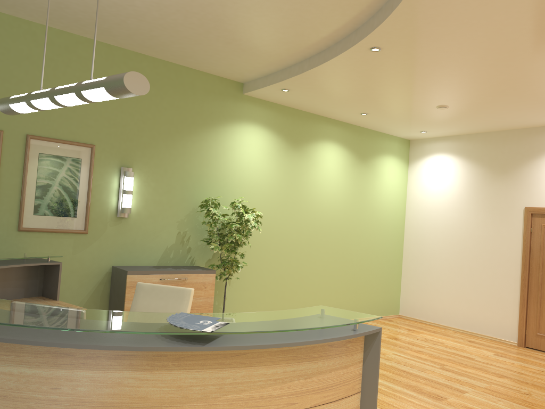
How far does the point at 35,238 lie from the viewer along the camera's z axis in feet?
16.2

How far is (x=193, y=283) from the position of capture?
5577mm

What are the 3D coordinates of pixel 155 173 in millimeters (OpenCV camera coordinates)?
(-1426, -380, 5763)

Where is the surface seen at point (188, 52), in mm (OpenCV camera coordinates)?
(-978, -1762, 5473)

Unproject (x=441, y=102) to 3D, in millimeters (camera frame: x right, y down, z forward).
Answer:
(2239, -1350, 6252)

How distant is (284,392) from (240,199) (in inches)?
156

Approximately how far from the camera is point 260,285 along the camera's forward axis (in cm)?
680

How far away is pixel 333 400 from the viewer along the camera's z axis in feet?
7.87

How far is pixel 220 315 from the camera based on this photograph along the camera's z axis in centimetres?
233

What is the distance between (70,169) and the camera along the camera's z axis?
16.9ft

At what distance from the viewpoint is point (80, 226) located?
5215mm

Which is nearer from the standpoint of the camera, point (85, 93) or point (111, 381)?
point (111, 381)

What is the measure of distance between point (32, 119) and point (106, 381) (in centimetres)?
382

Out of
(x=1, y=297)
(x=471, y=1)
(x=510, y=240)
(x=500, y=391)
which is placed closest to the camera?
(x=471, y=1)

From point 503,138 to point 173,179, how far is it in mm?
5295

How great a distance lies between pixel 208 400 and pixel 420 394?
3.36 meters

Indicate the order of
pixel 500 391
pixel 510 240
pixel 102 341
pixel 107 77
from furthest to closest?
pixel 510 240 → pixel 500 391 → pixel 107 77 → pixel 102 341

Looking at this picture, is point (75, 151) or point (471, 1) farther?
point (75, 151)

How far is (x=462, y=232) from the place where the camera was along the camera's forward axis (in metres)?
8.02

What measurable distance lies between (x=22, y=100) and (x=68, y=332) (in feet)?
6.02

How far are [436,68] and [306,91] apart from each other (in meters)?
1.77

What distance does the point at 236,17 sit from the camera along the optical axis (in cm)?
444

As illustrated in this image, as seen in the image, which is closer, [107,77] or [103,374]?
[103,374]
